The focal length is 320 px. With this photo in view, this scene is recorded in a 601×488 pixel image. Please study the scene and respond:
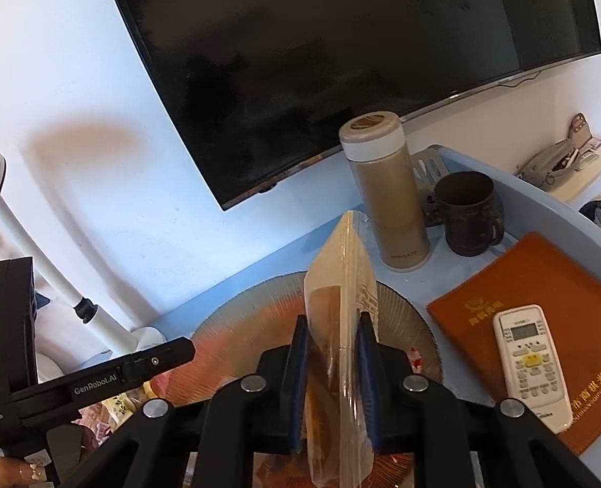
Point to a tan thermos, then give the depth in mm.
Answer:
[390, 204], 320 mm

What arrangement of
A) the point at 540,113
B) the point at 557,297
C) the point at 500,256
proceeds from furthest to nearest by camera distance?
1. the point at 540,113
2. the point at 500,256
3. the point at 557,297

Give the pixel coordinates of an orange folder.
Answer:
(537, 297)

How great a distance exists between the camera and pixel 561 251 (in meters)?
0.27

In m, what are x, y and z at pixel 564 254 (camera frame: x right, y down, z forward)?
(0.293, 0.012, 0.265)

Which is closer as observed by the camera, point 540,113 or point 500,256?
point 500,256

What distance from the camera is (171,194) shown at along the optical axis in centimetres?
42.7

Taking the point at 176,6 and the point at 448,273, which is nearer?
the point at 176,6

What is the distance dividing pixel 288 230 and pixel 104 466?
478 millimetres

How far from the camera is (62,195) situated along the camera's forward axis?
0.37m

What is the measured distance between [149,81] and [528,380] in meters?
0.51

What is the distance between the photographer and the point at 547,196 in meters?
0.28

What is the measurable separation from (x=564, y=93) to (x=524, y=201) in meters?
0.61

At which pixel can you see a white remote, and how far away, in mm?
(532, 369), 193 mm

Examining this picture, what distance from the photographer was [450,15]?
30.6 cm

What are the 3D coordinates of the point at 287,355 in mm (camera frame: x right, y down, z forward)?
(-4, 35, 96)

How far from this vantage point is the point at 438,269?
1.206 feet

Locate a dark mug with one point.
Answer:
(470, 214)

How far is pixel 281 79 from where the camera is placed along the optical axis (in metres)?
0.31

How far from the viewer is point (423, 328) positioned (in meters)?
0.26

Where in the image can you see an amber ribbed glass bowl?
(236, 317)

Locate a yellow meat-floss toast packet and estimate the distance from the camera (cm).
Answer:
(341, 379), 10.5 cm

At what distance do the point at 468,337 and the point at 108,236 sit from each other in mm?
491
